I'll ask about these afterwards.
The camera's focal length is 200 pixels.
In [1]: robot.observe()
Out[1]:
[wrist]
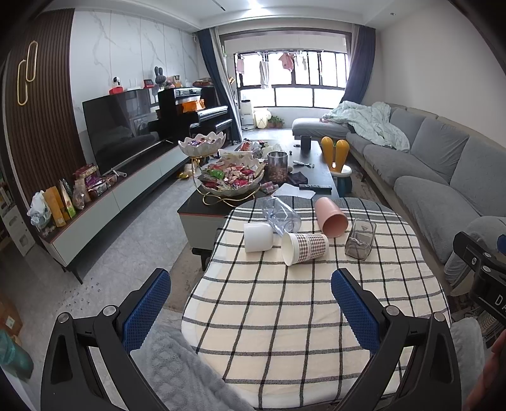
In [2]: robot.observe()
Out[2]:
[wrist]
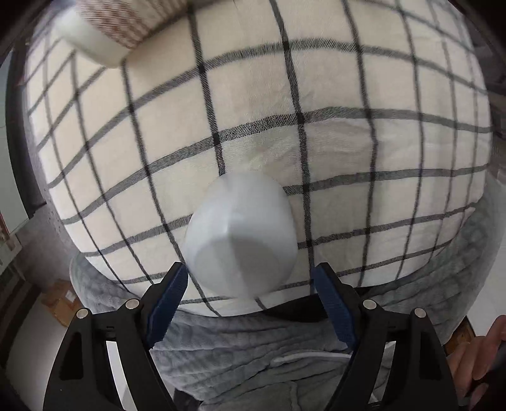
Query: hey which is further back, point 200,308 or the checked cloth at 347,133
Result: point 200,308
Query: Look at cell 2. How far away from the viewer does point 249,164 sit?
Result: 0.124 m
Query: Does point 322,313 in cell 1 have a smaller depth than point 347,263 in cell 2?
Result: no
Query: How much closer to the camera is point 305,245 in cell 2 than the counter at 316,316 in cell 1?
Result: 0.147 m
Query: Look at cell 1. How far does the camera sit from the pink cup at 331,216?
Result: 0.466 m
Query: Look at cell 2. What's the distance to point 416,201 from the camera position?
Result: 0.128 m
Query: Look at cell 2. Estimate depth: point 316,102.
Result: 0.101 m
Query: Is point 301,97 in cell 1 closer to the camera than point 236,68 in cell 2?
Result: no
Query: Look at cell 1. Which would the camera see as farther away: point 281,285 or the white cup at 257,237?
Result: the white cup at 257,237
